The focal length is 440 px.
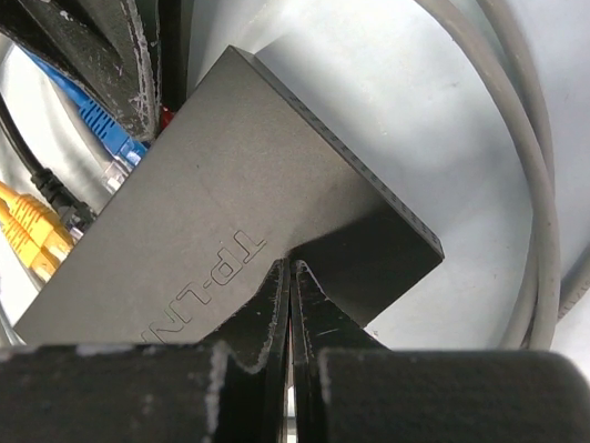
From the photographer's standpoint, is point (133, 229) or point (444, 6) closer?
point (444, 6)

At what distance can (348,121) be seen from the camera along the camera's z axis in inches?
6.53

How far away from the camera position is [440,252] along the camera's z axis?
14.4 centimetres

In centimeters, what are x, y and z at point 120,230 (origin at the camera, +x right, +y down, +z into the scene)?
(-6.9, 0.3, 17.1)

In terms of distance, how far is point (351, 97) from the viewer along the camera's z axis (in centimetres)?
16.3

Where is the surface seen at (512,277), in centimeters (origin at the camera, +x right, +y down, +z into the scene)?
(8.1, 2.1, 16.1)

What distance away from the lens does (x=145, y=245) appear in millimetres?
169

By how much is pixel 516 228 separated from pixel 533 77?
0.05 metres

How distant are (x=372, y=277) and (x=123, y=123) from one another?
10.4cm

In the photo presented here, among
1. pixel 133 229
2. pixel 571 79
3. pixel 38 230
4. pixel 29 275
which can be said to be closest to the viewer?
pixel 571 79

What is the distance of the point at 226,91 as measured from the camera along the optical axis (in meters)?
0.15

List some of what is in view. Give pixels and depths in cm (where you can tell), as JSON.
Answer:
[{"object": "grey cable", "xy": [526, 139]}, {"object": "blue plug", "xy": [117, 150], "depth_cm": 17.3}]

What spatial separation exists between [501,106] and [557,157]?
29 millimetres

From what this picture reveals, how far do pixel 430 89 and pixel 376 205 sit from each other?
49mm

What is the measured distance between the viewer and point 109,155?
17.8 cm

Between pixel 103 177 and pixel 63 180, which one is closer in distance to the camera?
pixel 103 177

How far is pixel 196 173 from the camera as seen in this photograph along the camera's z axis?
0.16 meters

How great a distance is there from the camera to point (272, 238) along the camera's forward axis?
6.11 inches
